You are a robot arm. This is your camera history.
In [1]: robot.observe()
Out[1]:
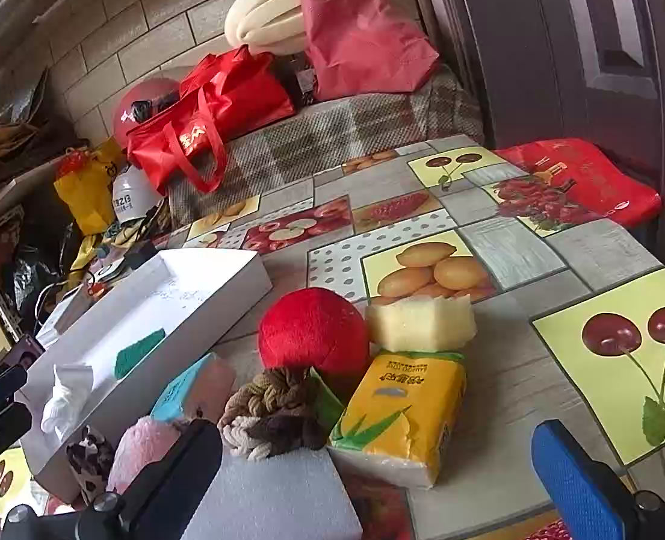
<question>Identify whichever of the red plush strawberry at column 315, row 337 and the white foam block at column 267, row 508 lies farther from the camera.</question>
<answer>The red plush strawberry.</answer>
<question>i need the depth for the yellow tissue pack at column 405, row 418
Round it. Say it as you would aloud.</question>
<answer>Sixteen centimetres.</answer>
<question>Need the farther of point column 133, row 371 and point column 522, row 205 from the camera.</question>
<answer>Point column 522, row 205.</answer>
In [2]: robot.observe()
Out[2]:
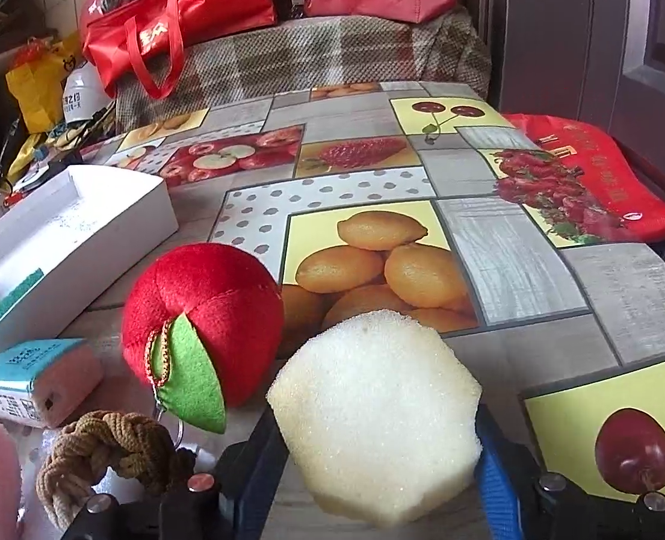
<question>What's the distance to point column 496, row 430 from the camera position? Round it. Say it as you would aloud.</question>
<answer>Nine centimetres.</answer>
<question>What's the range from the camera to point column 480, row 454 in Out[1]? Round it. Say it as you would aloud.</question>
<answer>Fifteen centimetres.</answer>
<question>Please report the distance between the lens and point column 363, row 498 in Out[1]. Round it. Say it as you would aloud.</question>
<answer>Sixteen centimetres.</answer>
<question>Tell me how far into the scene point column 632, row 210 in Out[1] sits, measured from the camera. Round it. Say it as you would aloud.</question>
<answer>Forty-four centimetres.</answer>
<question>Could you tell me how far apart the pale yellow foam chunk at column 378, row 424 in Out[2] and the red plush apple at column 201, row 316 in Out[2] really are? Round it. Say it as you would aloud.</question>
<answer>Seven centimetres.</answer>
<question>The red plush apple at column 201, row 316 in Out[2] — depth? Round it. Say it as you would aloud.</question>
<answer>Twelve centimetres.</answer>
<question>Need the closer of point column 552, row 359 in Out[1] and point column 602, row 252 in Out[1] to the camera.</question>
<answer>Point column 552, row 359 in Out[1].</answer>
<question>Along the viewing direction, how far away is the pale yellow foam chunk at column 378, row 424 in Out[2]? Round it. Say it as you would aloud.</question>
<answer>Nine centimetres.</answer>
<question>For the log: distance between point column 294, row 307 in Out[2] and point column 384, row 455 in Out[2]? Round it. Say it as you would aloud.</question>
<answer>Eleven centimetres.</answer>
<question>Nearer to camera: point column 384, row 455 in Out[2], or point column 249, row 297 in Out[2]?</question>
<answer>Point column 384, row 455 in Out[2].</answer>
